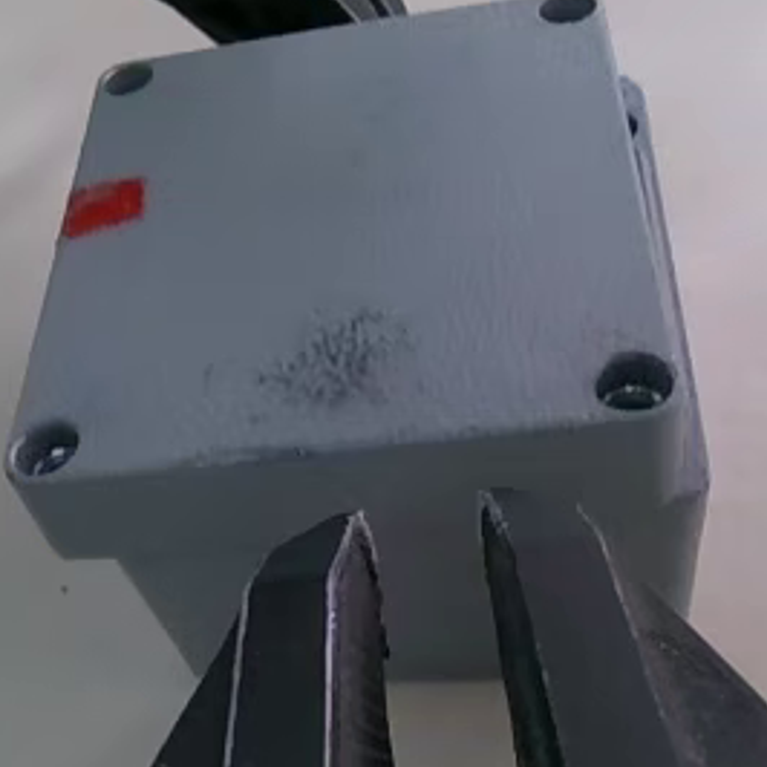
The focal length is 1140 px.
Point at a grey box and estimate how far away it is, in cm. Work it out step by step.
Position in the image: (361, 275)
Edge pixels: (18, 416), (677, 306)
Size in the image = sqrt((677 - 18)^2 + (416 - 306)^2) = 668 px
Physical size: about 6.5 cm
Distance = focal length * physical size / size in the image = 1140 * 6.5 / 668 = 11.1 cm
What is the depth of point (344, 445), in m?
0.105
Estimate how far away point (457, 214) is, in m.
0.121
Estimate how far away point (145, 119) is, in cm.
14.1
